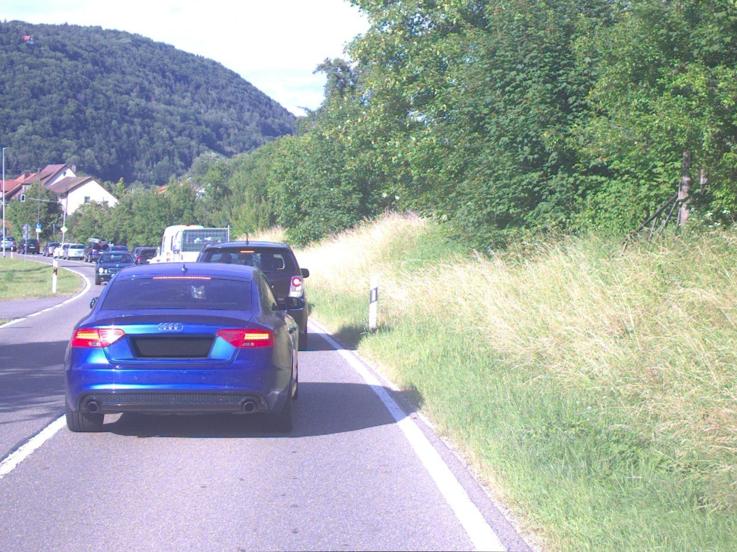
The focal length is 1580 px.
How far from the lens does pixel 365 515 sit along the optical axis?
9.13 m

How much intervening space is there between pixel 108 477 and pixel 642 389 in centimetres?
433

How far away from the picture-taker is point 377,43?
40565 mm

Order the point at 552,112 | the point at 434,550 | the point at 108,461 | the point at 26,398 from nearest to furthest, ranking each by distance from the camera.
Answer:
the point at 434,550 → the point at 108,461 → the point at 26,398 → the point at 552,112

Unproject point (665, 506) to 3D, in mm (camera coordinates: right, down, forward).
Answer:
(1628, 1256, 8633)

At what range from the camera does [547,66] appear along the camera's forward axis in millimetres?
34413

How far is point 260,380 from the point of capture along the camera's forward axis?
11885 mm

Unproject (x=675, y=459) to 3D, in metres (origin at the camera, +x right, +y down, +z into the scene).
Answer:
(1.99, 1.19, 10.23)

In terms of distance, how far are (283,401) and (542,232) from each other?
23.8 meters

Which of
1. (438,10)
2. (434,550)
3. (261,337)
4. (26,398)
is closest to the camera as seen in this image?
(434,550)

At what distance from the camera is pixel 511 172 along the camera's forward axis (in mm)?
34999

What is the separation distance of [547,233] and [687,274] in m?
14.9

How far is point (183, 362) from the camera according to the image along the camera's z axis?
39.0ft

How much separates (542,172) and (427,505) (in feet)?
84.9

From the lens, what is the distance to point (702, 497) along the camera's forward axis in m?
8.58

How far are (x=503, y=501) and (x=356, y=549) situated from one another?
1.79m

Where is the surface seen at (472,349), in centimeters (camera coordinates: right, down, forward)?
(122, 85, 1845)

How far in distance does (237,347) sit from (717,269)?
31.0 ft

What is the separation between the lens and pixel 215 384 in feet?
38.7

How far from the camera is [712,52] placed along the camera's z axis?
22.7 meters

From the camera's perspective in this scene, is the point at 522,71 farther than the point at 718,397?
Yes

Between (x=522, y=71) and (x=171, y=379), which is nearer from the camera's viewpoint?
(x=171, y=379)

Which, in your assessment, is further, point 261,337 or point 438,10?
point 438,10
